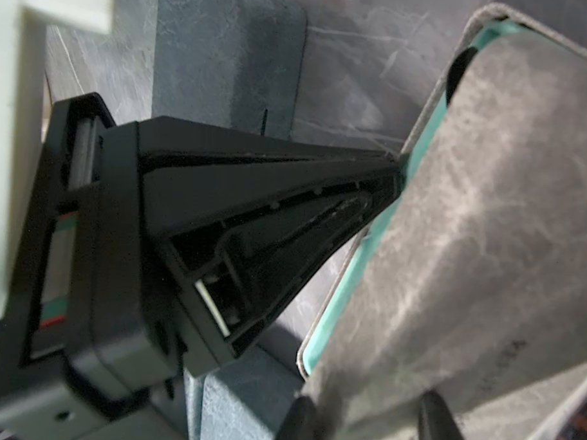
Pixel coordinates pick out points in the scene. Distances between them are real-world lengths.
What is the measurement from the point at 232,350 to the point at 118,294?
0.168ft

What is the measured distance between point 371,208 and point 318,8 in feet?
0.29

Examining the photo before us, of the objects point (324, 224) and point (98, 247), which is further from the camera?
point (324, 224)

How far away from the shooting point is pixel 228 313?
0.13 m

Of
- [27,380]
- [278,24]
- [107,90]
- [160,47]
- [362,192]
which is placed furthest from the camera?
[107,90]

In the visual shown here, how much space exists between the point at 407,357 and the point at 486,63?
0.05m

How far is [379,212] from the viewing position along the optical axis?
144mm

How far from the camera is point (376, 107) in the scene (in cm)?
16.3

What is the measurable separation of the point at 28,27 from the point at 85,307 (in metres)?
0.05

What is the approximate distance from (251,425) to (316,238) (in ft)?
0.34

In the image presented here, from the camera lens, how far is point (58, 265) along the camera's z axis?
10.7 centimetres

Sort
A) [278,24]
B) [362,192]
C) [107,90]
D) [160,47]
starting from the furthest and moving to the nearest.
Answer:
[107,90] → [160,47] → [278,24] → [362,192]

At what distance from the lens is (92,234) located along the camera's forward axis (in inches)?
4.36

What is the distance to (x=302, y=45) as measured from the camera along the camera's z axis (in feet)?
0.59

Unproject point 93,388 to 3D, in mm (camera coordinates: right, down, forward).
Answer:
(-40, 31, 97)

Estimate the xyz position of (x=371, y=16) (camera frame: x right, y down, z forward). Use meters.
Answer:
(0.030, -0.073, 0.157)

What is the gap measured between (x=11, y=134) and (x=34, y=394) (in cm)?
4.5

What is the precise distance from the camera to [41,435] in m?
0.10

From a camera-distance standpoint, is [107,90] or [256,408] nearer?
[256,408]

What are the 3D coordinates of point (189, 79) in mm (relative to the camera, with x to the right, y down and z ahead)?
(-42, -55, 183)

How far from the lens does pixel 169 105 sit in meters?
0.20

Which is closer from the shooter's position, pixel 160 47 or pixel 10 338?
pixel 10 338

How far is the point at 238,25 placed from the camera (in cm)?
15.8
